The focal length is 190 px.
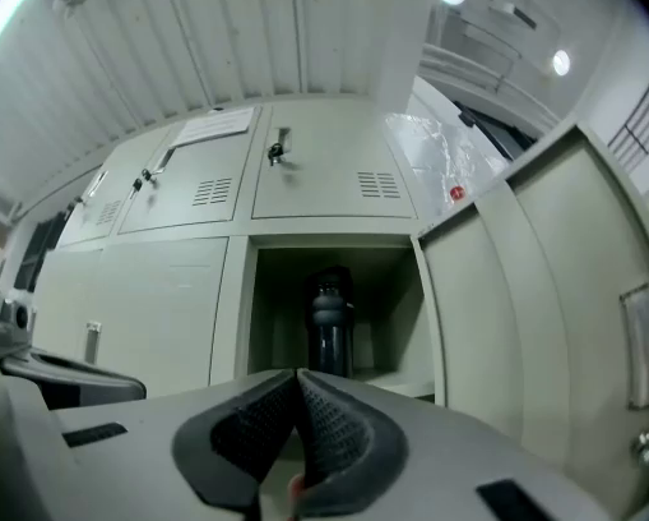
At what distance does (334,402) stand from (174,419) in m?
0.063

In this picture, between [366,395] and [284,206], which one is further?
[284,206]

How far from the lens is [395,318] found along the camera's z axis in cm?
43.9

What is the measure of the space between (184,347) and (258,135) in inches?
17.48

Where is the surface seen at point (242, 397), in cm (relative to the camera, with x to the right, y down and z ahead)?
(-3.2, 5.6, 6.3)

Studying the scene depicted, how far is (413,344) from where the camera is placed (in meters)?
0.354

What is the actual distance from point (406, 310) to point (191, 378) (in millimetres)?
400

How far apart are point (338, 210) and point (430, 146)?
1.664ft

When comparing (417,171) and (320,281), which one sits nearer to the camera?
(320,281)

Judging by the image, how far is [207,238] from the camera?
0.849ft

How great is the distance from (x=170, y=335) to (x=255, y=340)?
0.119m

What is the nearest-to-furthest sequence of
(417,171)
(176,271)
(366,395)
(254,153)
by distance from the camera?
(366,395), (176,271), (254,153), (417,171)

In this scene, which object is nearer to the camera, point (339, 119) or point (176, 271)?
point (176, 271)

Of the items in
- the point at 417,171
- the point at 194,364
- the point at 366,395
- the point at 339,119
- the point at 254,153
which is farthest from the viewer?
the point at 417,171

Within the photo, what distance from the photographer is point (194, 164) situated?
1.110 feet

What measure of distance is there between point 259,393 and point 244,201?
0.960 feet

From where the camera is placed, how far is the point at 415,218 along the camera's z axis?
0.303 metres

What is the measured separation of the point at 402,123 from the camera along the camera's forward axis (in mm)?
605

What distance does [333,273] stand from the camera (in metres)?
0.331

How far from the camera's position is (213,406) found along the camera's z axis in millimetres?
51

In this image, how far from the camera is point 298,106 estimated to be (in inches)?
18.10

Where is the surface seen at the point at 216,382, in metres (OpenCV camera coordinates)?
(-0.123, 0.143, 0.178)

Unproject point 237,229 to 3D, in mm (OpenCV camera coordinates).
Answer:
(-129, -48, 269)
